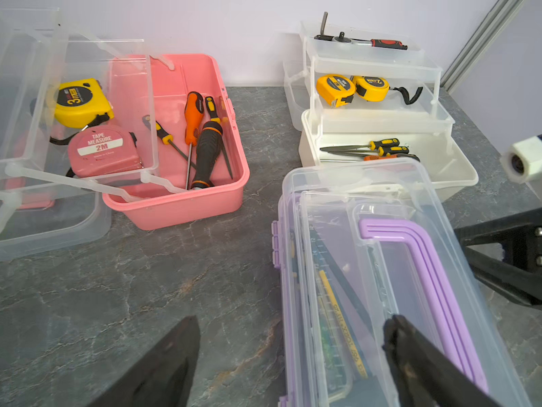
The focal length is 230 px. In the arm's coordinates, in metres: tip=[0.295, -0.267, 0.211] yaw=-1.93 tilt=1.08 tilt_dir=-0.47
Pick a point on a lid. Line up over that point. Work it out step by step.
Lid: at (385, 226)
Where the gripper would land: (253, 353)
Offset right in the image: about 0.090 m
Offset up in the image: about 0.076 m
Image right, in the arm's axes = (cos(yaw), sin(yaw)) = (cos(-1.93), sin(-1.93)) = (-0.352, -0.936)
Image up, in the arm's axes = (-sin(yaw), cos(yaw)) = (0.936, -0.352)
Move = offset right * image right + offset up * image up = 0.090 * (-0.352, -0.936) + 0.076 * (0.936, -0.352) = (0.039, -0.111) m
Target = tip + move = (0.295, -0.267) + (0.039, -0.111) = (0.334, -0.378) m
Length of the move = sqrt(0.039^2 + (-0.111)^2) = 0.118 m
Lined up before the move (within 0.02 m)? 0.118 >= 0.02, so no
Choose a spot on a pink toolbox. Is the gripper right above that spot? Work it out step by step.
Pink toolbox: at (162, 209)
Where the gripper would land: (253, 353)
Offset right in the image: about -0.120 m
Offset up in the image: about 0.130 m
Image right, in the arm's axes = (cos(yaw), sin(yaw)) = (cos(-1.93), sin(-1.93)) = (-0.352, -0.936)
Image up, in the arm's axes = (-sin(yaw), cos(yaw)) = (0.936, -0.352)
Move = offset right * image right + offset up * image up = -0.120 * (-0.352, -0.936) + 0.130 * (0.936, -0.352) = (0.164, 0.067) m
Target = tip + move = (0.295, -0.267) + (0.164, 0.067) = (0.459, -0.200) m
Length of the move = sqrt(0.164^2 + 0.067^2) = 0.177 m
Lined up (within 0.02 m)? 0.177 >= 0.02, so no
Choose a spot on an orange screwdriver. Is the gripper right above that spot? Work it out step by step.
Orange screwdriver: at (193, 112)
Where the gripper would land: (253, 353)
Offset right in the image: about -0.128 m
Offset up in the image: about 0.317 m
Image right, in the arm's axes = (cos(yaw), sin(yaw)) = (cos(-1.93), sin(-1.93)) = (-0.352, -0.936)
Image up, in the arm's axes = (-sin(yaw), cos(yaw)) = (0.936, -0.352)
Move = offset right * image right + offset up * image up = -0.128 * (-0.352, -0.936) + 0.317 * (0.936, -0.352) = (0.342, 0.008) m
Target = tip + move = (0.295, -0.267) + (0.342, 0.008) = (0.637, -0.259) m
Length of the move = sqrt(0.342^2 + 0.008^2) = 0.342 m
Lined up (within 0.02 m)? 0.342 >= 0.02, so no
